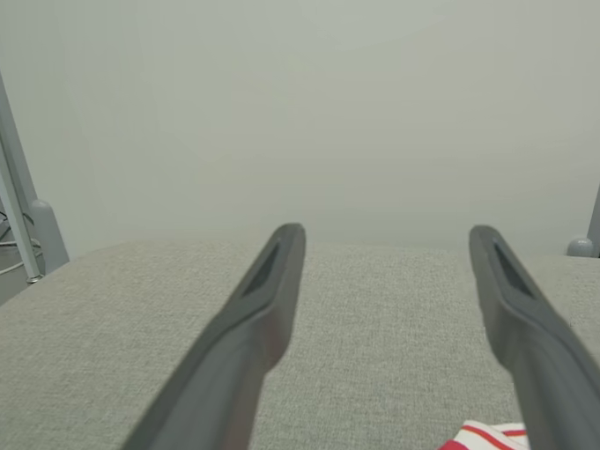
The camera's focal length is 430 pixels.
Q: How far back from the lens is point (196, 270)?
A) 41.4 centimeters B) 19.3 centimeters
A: A)
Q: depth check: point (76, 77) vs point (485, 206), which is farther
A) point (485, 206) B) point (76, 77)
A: B)
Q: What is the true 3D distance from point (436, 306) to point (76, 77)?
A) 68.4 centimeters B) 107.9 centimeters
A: A)
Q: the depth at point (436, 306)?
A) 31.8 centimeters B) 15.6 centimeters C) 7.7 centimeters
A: A)
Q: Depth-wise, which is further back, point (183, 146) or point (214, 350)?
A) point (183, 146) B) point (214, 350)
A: A)
